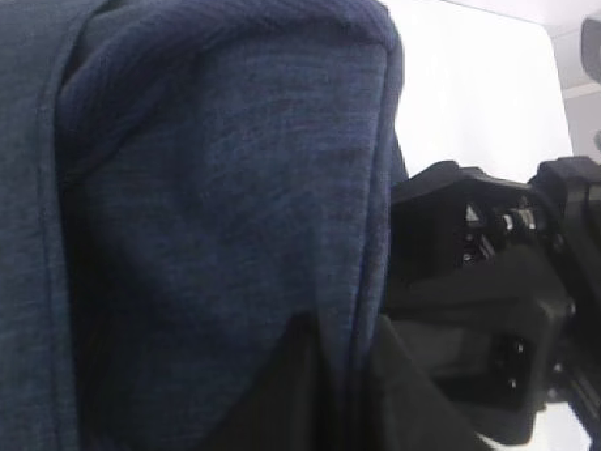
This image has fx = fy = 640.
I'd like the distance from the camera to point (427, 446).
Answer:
69 mm
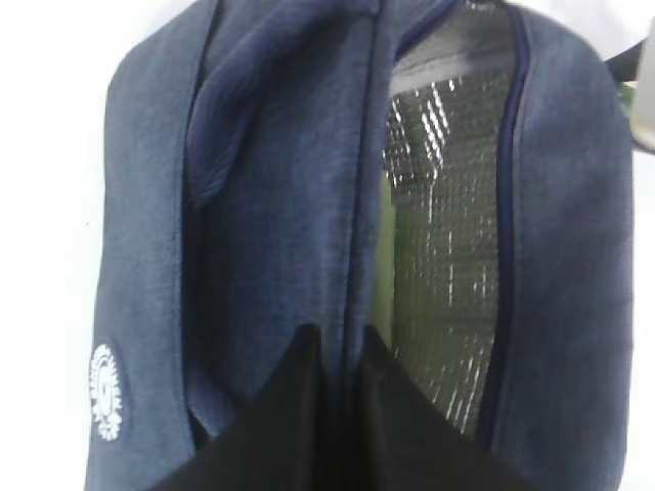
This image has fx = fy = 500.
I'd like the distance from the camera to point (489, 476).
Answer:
63 mm
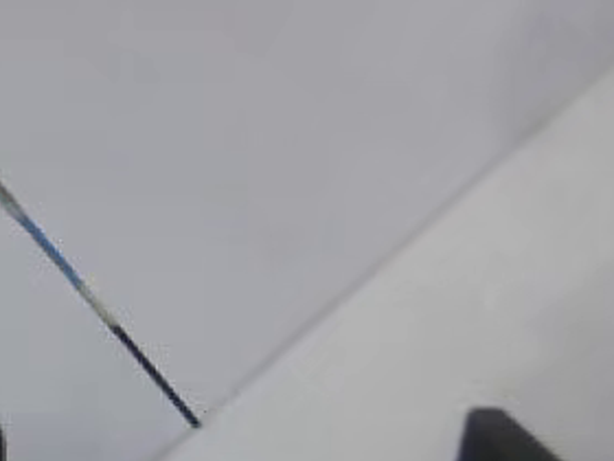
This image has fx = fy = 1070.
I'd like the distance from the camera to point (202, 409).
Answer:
492 mm
